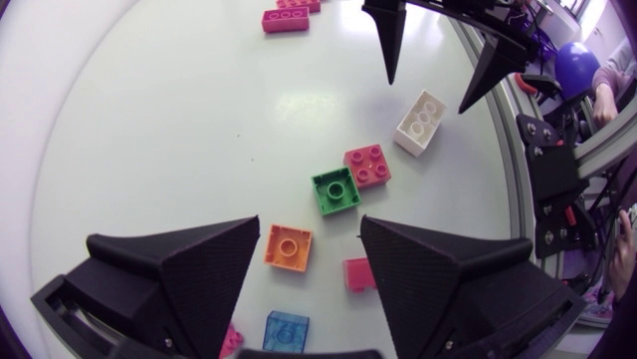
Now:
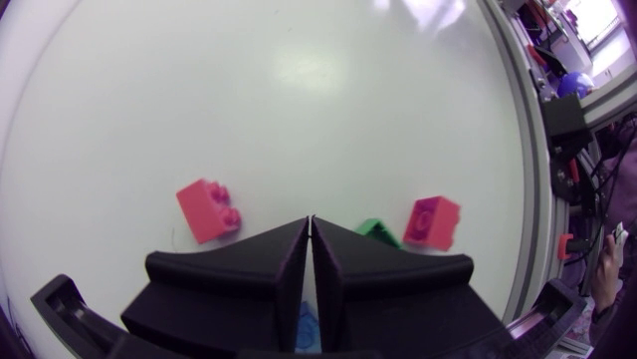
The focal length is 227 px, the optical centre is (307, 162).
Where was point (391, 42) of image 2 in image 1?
[354, 147]
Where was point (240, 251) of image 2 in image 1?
on the gripper
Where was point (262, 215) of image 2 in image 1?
[256, 332]
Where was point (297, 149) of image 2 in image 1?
[273, 284]
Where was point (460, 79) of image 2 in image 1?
[434, 163]
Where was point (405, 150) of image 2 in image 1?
hidden
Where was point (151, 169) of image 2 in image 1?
hidden
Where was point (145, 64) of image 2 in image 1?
[139, 203]
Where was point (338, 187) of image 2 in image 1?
[310, 310]
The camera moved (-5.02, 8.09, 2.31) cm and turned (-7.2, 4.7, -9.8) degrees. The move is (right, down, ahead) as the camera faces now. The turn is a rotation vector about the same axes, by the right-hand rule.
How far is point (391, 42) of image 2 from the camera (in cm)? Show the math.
Same point in image 1: (354, 147)
Lens distortion: too large to triangulate
Depth ≈ 18.5 cm
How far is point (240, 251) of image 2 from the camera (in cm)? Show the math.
Same point in image 1: it moves with the camera, so can't triangulate
Depth ≈ 6.6 cm
